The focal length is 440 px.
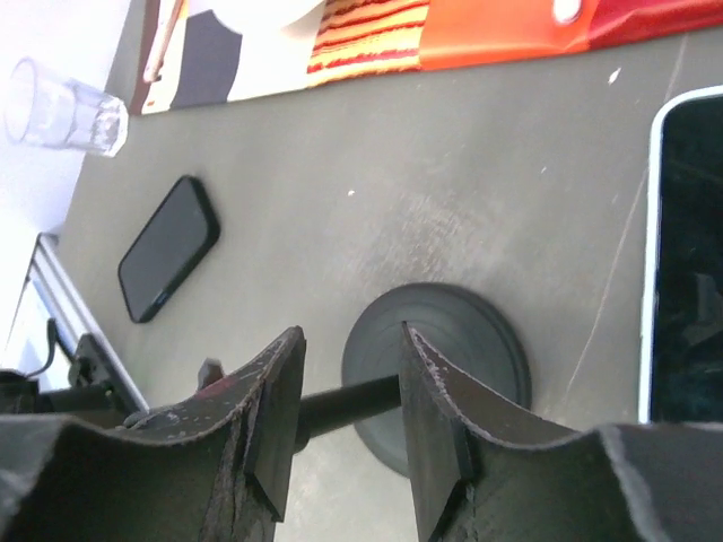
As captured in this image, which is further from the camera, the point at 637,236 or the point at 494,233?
the point at 494,233

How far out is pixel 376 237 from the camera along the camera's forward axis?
0.930 ft

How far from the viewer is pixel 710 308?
174 mm

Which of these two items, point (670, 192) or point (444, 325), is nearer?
point (670, 192)

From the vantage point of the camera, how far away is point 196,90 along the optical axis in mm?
404

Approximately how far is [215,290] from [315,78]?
19.1 centimetres

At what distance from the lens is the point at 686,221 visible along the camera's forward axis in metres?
0.179

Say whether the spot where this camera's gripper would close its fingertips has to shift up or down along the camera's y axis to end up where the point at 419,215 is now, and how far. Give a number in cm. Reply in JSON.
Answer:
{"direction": "up", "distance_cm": 5.6}

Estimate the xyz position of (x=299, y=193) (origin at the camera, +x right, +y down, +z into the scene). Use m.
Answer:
(-0.045, -0.059, 0.325)

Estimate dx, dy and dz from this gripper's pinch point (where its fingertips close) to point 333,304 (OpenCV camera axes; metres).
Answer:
(-0.015, 0.000, 0.153)

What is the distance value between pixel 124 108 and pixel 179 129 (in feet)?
0.377

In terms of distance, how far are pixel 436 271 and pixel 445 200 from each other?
0.136 feet

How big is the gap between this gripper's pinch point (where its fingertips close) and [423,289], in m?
0.113

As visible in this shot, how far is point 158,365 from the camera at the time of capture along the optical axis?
0.426m

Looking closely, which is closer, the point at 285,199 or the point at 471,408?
the point at 471,408

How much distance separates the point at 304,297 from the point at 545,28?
0.216 m

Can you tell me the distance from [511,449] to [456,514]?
0.104ft

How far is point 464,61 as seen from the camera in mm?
248

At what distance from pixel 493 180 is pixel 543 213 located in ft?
0.110

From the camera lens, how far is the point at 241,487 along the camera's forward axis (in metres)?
0.071

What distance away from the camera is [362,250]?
29.0 cm

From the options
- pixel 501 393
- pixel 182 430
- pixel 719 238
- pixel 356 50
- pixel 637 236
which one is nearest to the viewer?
pixel 182 430

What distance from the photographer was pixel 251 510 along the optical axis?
3.04 inches

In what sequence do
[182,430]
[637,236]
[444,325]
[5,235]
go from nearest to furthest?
[182,430] → [637,236] → [444,325] → [5,235]

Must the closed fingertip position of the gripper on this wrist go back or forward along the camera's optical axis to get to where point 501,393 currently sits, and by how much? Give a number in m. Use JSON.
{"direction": "forward", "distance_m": 0.072}

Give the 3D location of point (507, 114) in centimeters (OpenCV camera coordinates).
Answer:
(7.9, -8.6, 23.7)

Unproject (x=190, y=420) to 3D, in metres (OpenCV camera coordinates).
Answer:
(-0.029, 0.024, 0.074)
